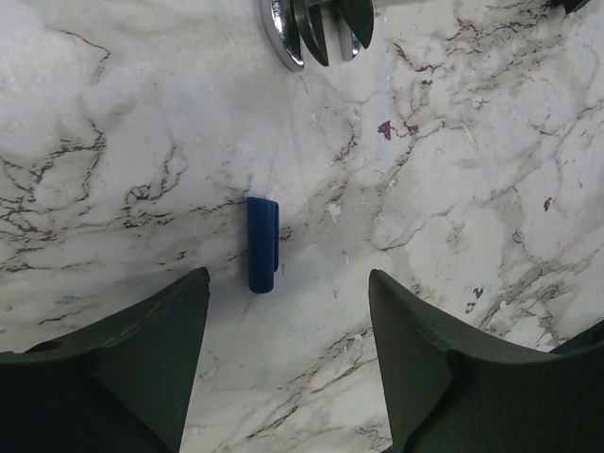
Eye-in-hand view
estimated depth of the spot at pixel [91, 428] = 69 mm
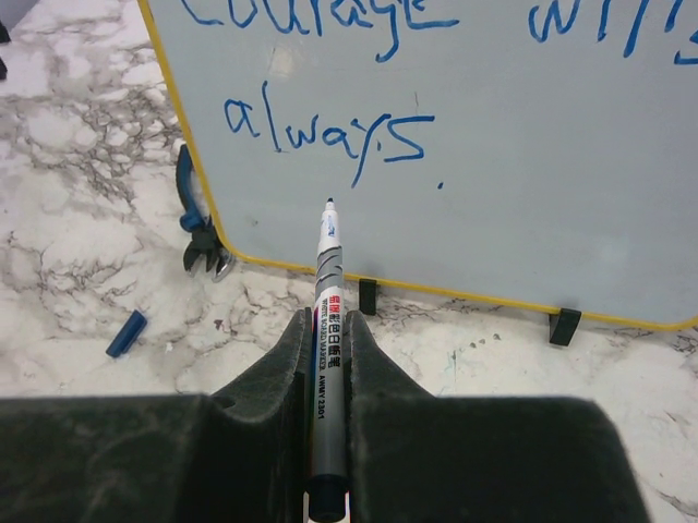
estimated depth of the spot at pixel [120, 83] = 512 mm
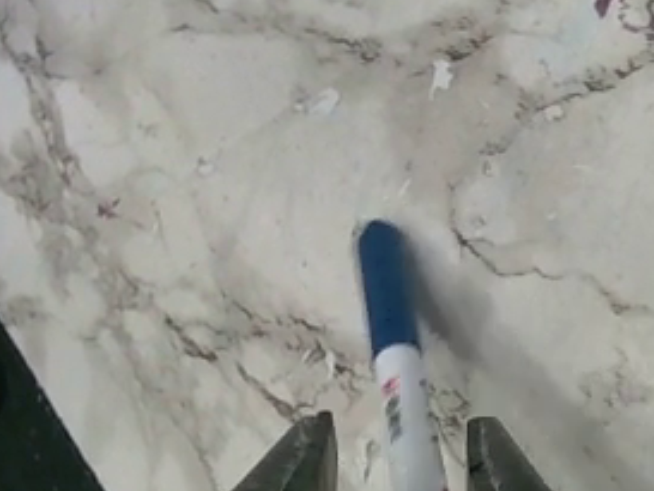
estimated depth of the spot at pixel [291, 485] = 117 mm
